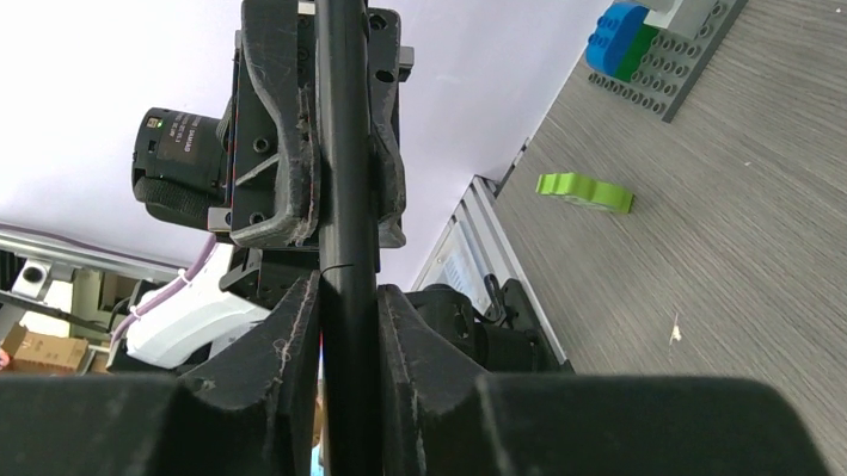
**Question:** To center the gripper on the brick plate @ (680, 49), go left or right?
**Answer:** Easy: right.

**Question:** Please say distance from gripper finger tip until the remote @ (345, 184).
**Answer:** 34 millimetres.

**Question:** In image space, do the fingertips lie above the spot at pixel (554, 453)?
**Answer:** Yes.

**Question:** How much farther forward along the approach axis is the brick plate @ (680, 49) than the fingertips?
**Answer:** 300 millimetres.

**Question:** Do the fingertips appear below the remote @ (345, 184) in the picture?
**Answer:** Yes.

